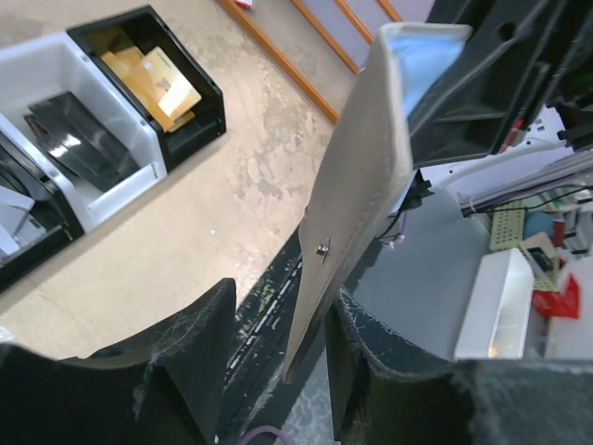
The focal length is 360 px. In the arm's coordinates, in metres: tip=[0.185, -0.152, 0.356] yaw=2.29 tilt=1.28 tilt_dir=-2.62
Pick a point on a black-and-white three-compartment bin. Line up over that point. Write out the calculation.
Black-and-white three-compartment bin: at (46, 67)
Where the gripper would land: (129, 342)
Error right in the picture ≈ -0.143 m
Error up in the picture ≈ 0.278 m
Picture right, in the arm's axes = (cos(yaw), sin(yaw)) = (cos(2.29), sin(2.29)) = (-0.659, 0.752)
Picture up, in the arm's axes = (-sin(yaw), cos(yaw)) = (-0.752, -0.659)
Move = error right × picture right + error up × picture up = -0.143 × (-0.659, 0.752) + 0.278 × (-0.752, -0.659) = (-0.115, -0.291) m
Target = tip + move = (0.185, -0.152) + (-0.115, -0.291) = (0.070, -0.443) m
Distance to move = √((-0.115)² + (-0.291)²) = 0.313 m
Lined up already (within 0.02 m)? 0.313 ≥ 0.02, so no
